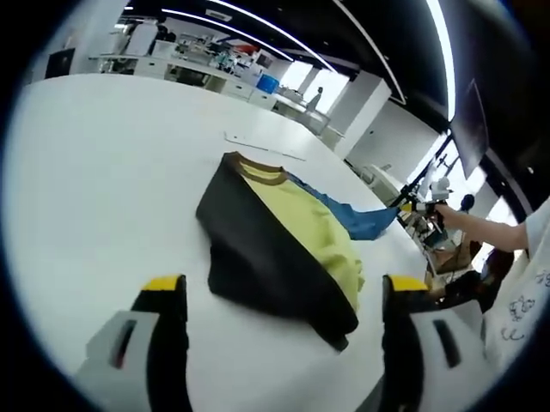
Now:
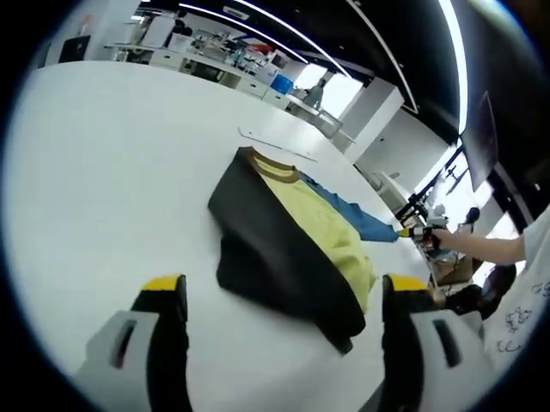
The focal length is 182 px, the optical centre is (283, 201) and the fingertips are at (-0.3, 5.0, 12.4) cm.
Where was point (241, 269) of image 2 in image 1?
[232, 274]
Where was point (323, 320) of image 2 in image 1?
[316, 319]
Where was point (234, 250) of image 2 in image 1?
[223, 256]
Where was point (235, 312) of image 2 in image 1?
[229, 317]
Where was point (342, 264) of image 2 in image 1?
[329, 264]
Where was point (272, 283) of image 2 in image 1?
[263, 287]
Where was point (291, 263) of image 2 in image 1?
[279, 266]
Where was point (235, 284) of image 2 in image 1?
[227, 290]
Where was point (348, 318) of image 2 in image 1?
[340, 316]
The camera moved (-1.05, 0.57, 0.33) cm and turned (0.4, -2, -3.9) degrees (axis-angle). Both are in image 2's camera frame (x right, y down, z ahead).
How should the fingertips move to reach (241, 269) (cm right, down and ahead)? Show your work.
Same point in image 1: (232, 274)
Lens distortion: small
Corrected for the turn = (232, 274) rotated by (-0.4, 2, 3.9) degrees = (234, 271)
Shift in x = 234 - 241 = -7 px, too small to triangulate
Estimated depth ≈ 16.2 cm
Right of the camera ≈ -3.9 cm
Down from the camera ≈ 6.5 cm
Offset = (right, down, depth) - fingertips = (-3.9, 6.5, 16.2) - (-0.3, 5.0, 12.4) = (-3.6, 1.5, 3.8) cm
Is that point where the fingertips would close? no
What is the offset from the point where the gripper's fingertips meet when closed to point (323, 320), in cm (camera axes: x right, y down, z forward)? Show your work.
Same point in image 1: (316, 319)
Lens distortion: too large to triangulate
Estimated depth ≈ 17.0 cm
Right of the camera ≈ 4.6 cm
Down from the camera ≈ 13.5 cm
Offset = (right, down, depth) - fingertips = (4.6, 13.5, 17.0) - (-0.3, 5.0, 12.4) = (4.9, 8.5, 4.6) cm
Is that point where the fingertips would close? no
